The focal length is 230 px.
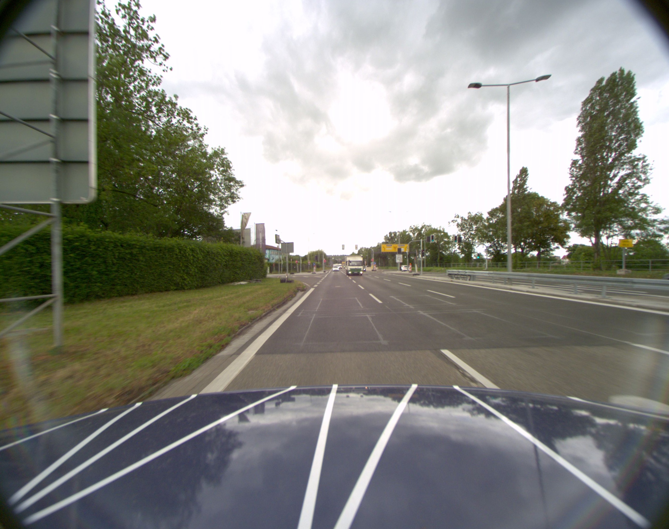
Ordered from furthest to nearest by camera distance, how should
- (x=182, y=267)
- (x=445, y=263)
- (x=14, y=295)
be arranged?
(x=445, y=263) > (x=182, y=267) > (x=14, y=295)

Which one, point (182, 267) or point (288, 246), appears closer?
point (182, 267)

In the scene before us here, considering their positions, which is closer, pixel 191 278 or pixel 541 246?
pixel 191 278

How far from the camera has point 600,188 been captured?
76.2 feet

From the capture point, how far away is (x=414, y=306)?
9083 millimetres

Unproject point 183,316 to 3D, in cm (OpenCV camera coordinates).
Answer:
(-470, 151, 725)

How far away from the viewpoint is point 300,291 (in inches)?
611

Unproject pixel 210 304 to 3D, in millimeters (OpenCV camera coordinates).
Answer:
(-4920, 1472, 9201)

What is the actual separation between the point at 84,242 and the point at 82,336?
5.23 m

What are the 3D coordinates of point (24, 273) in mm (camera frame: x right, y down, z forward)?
(-9229, 184, 6975)

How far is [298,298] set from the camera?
41.1ft

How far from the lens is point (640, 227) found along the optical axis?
26.2 meters

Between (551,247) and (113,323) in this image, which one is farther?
(551,247)

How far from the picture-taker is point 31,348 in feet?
14.4

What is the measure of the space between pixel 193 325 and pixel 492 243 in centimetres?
5736

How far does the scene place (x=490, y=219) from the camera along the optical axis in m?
45.3

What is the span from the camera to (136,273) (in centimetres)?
1023

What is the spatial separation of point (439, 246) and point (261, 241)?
212ft

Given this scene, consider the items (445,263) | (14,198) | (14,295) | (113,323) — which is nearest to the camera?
(14,198)

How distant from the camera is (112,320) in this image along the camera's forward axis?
6521 mm

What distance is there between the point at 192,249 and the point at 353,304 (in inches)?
394

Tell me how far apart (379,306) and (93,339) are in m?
8.10

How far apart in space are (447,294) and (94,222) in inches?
736
